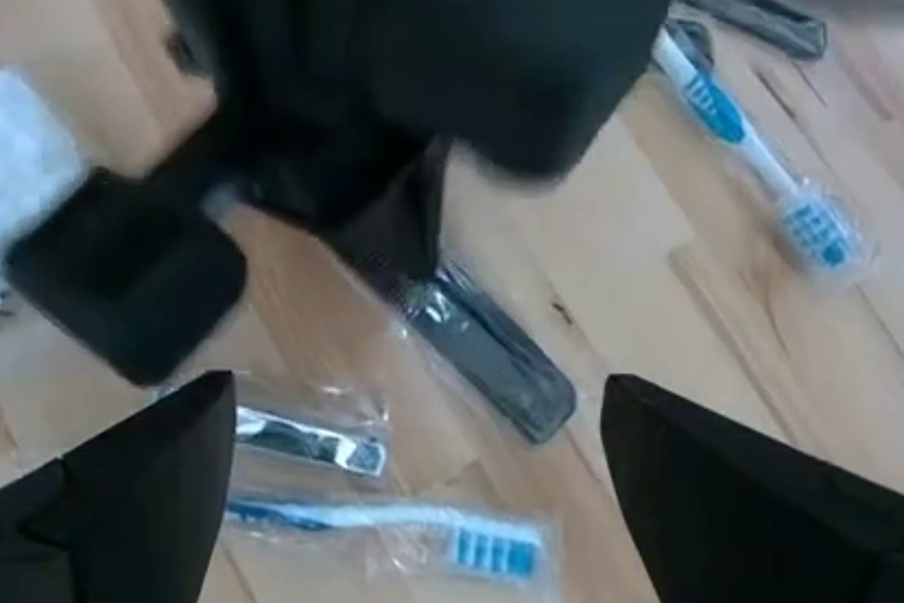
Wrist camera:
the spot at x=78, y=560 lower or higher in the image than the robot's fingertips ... lower
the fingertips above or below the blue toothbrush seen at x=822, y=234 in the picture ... below
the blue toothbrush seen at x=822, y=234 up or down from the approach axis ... down
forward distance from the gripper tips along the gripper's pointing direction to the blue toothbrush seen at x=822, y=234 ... 17.8 cm
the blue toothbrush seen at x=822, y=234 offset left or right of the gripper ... 17.8 cm to the right
